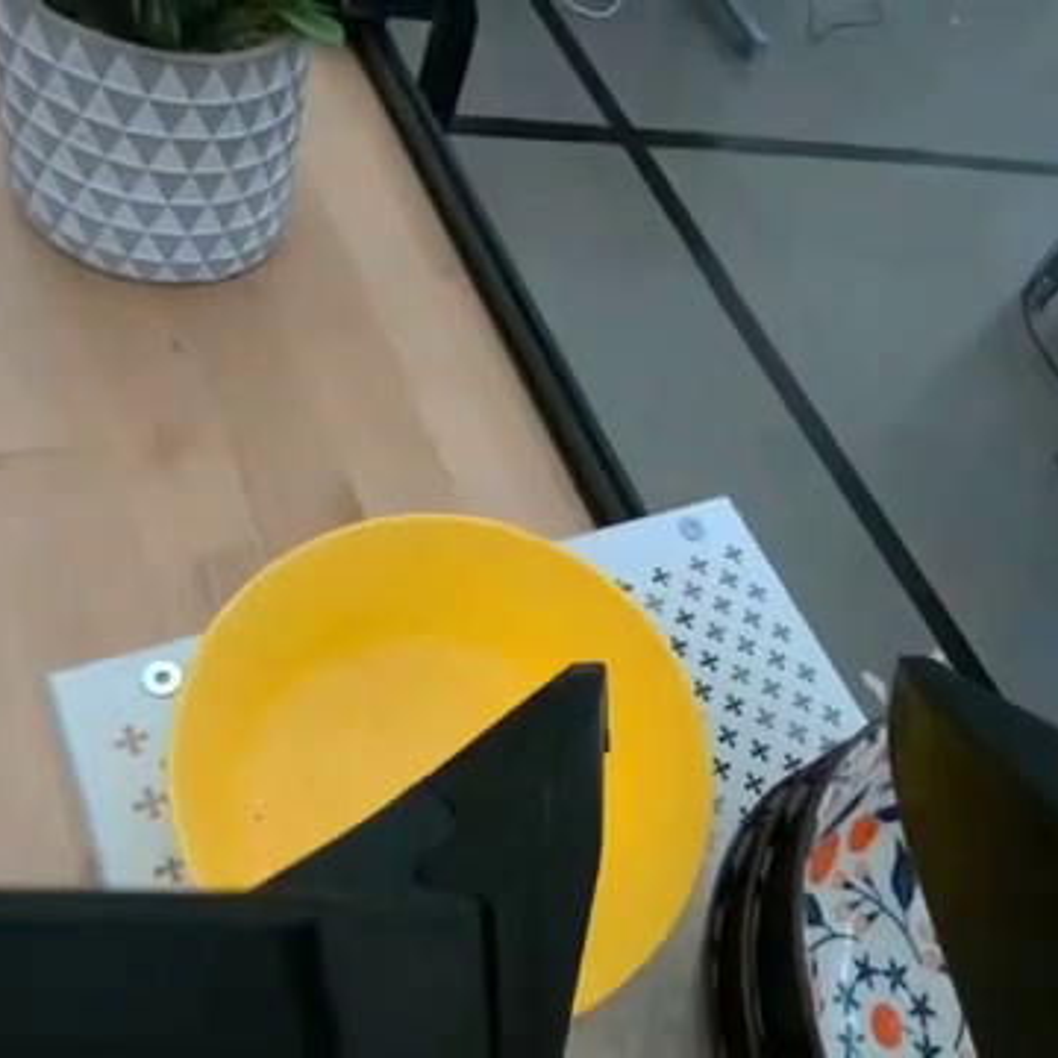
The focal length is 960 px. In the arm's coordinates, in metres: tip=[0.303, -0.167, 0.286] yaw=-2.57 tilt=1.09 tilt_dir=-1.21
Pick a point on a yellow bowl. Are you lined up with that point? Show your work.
Yellow bowl: pixel (395, 739)
Where the gripper would land if it went straight down: below the picture
Gap right in the picture ≈ -0.025 m
Gap up in the picture ≈ 0.060 m
Picture right, in the arm's axes = (cos(yaw), sin(yaw)) = (cos(-2.57), sin(-2.57)) = (-0.841, -0.541)
Picture up, in the arm's axes = (-sin(yaw), cos(yaw)) = (0.541, -0.841)
Move = gap right · picture right + gap up · picture up = -0.025 · (-0.841, -0.541) + 0.060 · (0.541, -0.841) = (0.053, -0.037) m
Goal = tip + move = (0.303, -0.167) + (0.053, -0.037) = (0.356, -0.204) m
Length of the move = √(0.053² + (-0.037)²) = 0.065 m
Lined up (within 0.02 m)? 0.065 ≥ 0.02, so no
